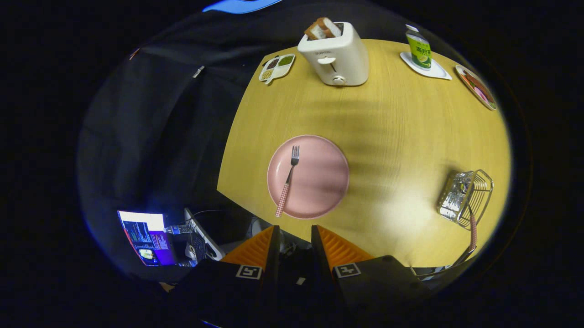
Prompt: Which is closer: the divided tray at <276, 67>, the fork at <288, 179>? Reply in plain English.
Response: Going with the fork.

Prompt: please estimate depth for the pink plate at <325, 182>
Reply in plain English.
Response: 324 mm from the camera.

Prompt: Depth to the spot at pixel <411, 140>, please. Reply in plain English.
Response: Roughly 236 mm from the viewpoint.

